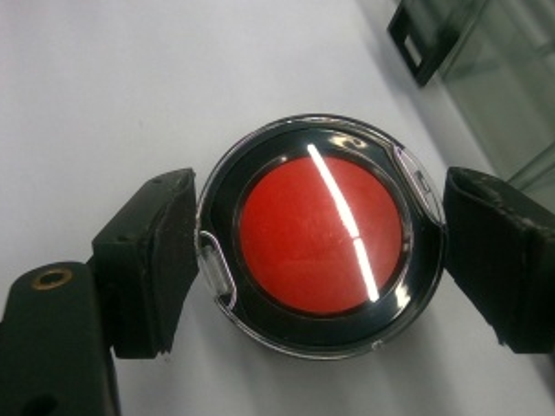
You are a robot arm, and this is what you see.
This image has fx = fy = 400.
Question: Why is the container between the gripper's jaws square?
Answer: It isn't square; the container between the jaws is round.

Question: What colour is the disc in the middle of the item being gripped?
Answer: Red

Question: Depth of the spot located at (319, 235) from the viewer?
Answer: roughly 3.5 inches

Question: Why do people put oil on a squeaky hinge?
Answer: Oil reduces the friction between the moving parts, which quiets the squeak.

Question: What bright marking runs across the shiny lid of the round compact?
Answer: A white streak of reflected light

